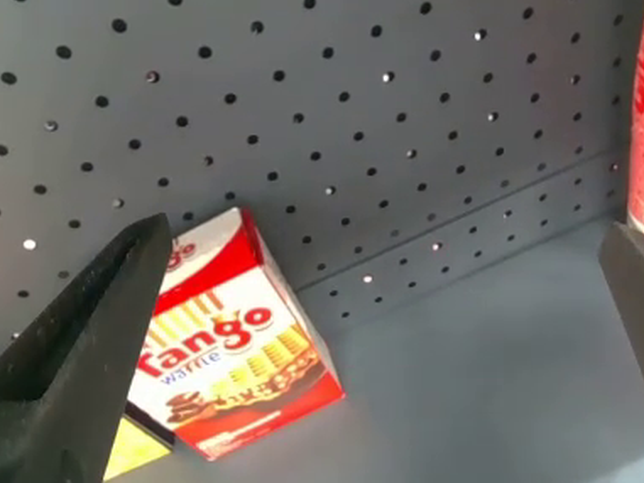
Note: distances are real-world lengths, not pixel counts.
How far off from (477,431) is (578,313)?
0.330ft

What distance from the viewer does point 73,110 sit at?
9.80 inches

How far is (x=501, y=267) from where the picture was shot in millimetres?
380

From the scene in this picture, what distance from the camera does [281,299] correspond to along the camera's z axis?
284 mm

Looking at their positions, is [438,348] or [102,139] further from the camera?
[438,348]

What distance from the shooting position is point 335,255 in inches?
13.44

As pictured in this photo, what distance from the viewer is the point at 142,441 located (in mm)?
355

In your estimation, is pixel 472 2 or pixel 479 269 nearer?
pixel 472 2

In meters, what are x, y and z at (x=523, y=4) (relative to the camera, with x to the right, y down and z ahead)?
(0.097, -0.114, 0.268)

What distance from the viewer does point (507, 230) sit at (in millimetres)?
363

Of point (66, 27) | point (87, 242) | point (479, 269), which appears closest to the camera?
point (66, 27)

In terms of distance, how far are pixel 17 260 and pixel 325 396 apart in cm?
19.1

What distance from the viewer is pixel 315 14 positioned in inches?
9.76

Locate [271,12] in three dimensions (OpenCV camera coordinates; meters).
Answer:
(-0.021, -0.098, 0.243)

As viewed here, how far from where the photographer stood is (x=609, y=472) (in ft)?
0.899

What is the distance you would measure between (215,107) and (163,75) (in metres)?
0.027

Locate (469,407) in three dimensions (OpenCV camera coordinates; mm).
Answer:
(88, 99, 322)

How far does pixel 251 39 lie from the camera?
0.814ft

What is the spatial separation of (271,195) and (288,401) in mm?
130

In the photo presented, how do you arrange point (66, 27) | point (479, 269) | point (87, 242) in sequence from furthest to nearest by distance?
point (479, 269)
point (87, 242)
point (66, 27)

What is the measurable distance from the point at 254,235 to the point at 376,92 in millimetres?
95

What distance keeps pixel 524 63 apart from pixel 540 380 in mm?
180
